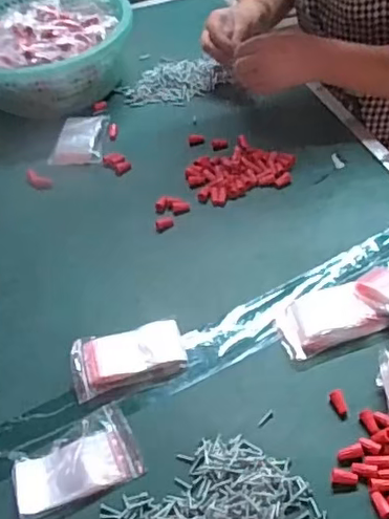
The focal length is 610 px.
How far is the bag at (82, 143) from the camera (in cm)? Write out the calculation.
Endpoints: (50, 156), (102, 156)
Actual size ≈ 7.5 cm
Size in the image = 102 − 50 = 52 px
Depth = focal length × actual size ÷ size in the image = 610 × 7.5 ÷ 52 = 88.0 cm
